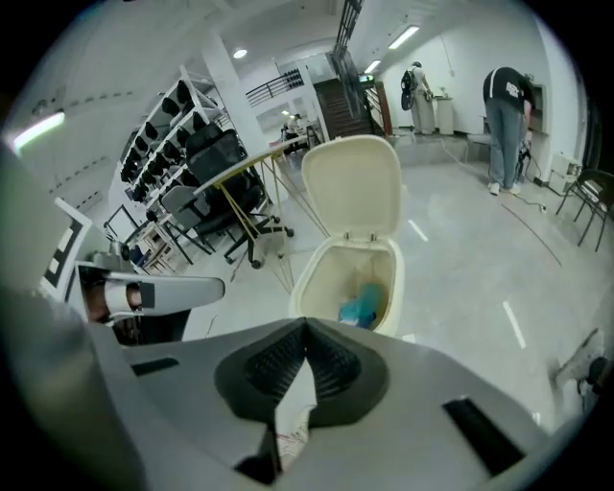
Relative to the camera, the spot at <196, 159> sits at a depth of 36.6 inches.
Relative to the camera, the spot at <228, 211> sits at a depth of 33.9 inches.
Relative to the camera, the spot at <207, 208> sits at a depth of 43.4 inches.
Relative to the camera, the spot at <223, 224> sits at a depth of 33.2 inches.
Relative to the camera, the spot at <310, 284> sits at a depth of 13.1 inches.
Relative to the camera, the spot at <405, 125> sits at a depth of 130.4 inches.
